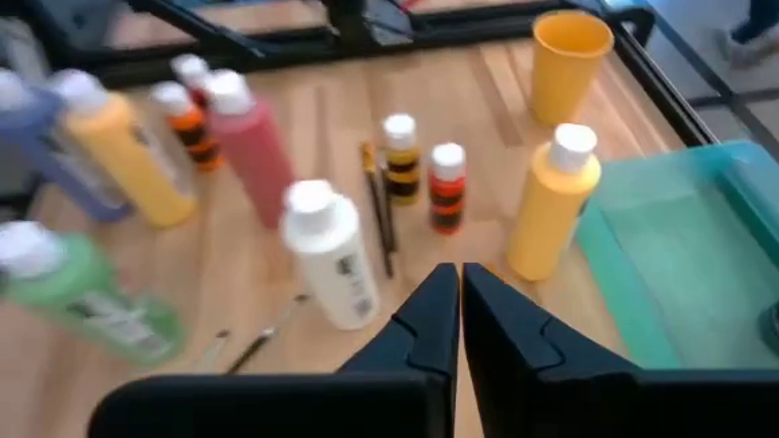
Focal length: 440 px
Question: As seen in the photo, which lies farther from the camera: the translucent green rectangular plastic tray @ column 704, row 235 or the teal bottle @ column 61, row 273?
Answer: translucent green rectangular plastic tray

Question: Hey, how wide's the small pink bottle @ column 239, row 122? Use inches. No need to be exact.
Answer: 2

Question: how long is the small pink bottle @ column 239, row 122 actually, not in the image
Use inches. No need to be exact.
Answer: 5

Question: Please identify which of the small pink bottle @ column 239, row 122 and the white cap @ column 31, row 245 is nearest the camera.
Answer: white cap

